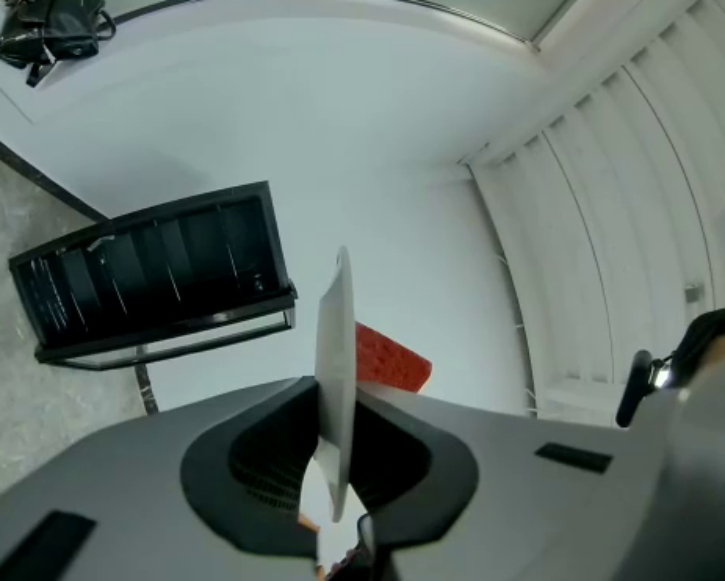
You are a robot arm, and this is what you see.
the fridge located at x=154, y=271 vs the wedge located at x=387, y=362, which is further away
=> The fridge
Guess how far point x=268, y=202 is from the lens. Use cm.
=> Roughly 62.4 cm
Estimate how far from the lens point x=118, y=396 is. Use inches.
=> Roughly 33.6 in
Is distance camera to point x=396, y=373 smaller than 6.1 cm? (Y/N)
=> N
